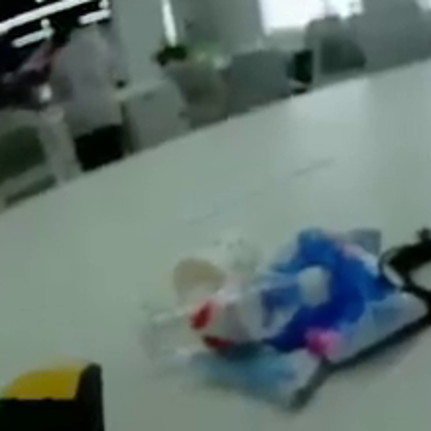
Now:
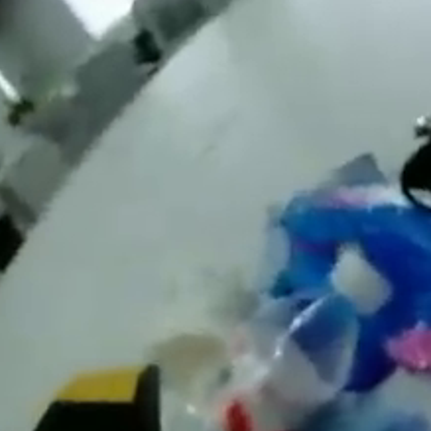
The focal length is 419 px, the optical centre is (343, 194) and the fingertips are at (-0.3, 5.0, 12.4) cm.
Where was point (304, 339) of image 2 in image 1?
[265, 297]
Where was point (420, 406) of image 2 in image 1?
[300, 370]
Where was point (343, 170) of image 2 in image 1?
[356, 232]
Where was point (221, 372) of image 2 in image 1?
[214, 288]
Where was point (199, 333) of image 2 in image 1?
[218, 267]
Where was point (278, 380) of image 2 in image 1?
[240, 307]
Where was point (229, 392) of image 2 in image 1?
[209, 298]
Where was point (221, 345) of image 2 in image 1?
[224, 277]
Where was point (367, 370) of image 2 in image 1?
[288, 337]
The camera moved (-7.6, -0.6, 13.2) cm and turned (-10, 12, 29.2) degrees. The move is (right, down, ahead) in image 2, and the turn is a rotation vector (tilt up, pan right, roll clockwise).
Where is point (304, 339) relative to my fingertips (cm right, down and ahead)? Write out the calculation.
Same point in image 1: (265, 297)
Lens distortion: small
Without the rotation = (265, 297) rotated by (10, -12, -29.2) degrees = (222, 275)
Disparity in x = 222 - 304 = -82 px
Pixels from centre = 222 - 343 = -121 px
Depth = (focal length * move right - pixels from centre * move ahead) / disparity = (419 * (-7.6) - (-121) * 13.2) / (-82) = (-3184.4 - (-1597.2)) / (-82) = -1587.2 / (-82) = 19.4 cm
Right of the camera: about -1.9 cm
Down from the camera: about 7.0 cm
From the fingertips = (right, down, depth) - fingertips = (-1.9, 7.0, 19.4) - (-0.3, 5.0, 12.4) = (-1.6, 2.0, 7.0) cm
Is that point where the fingertips would close? no
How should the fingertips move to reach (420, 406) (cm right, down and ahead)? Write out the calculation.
Same point in image 1: (300, 370)
Lens distortion: noticeable, but triangulation still works here
Without the rotation = (300, 370) rotated by (10, -12, -29.2) degrees = (289, 315)
Disparity in x = 289 - 420 = -131 px
Pixels from centre = 289 - 343 = -54 px
Depth = (focal length * move right - pixels from centre * move ahead) / disparity = (419 * (-7.6) - (-54) * 13.2) / (-131) = (-3184.4 - (-712.8)) / (-131) = -2471.6 / (-131) = 18.9 cm
Right of the camera: about 3.9 cm
Down from the camera: about 10.7 cm
From the fingertips = (right, down, depth) - fingertips = (3.9, 10.7, 18.9) - (-0.3, 5.0, 12.4) = (4.2, 5.7, 6.5) cm
Is that point where the fingertips would close? no
